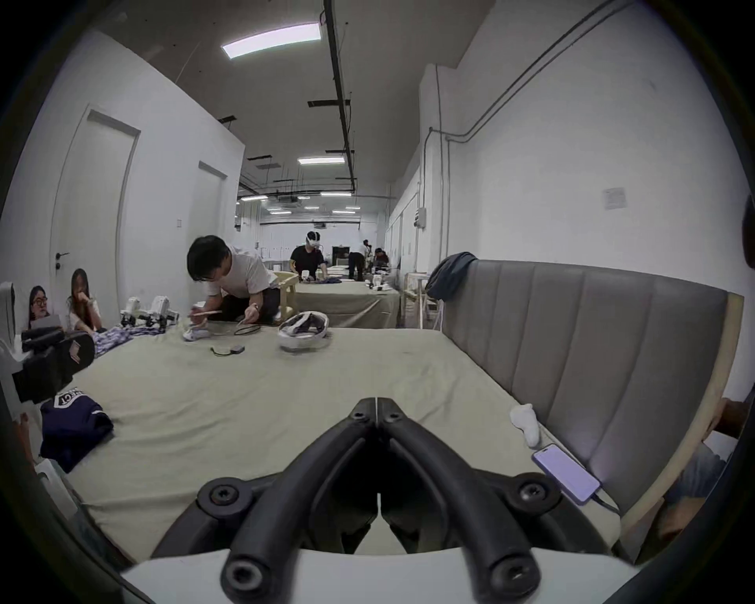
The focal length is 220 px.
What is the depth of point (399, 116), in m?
4.713
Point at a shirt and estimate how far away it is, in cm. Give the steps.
Location: (308, 261)
Opposite edges: (295, 266), (322, 254)
Span in the image = sqrt((322 - 295)^2 + (266 - 254)^2) = 30 px
True span: about 44.2 cm
Depth = focal length * true span / span in the image = 220 * 44.2 / 30 = 324.1 cm
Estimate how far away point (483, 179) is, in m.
2.870
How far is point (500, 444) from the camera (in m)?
0.360
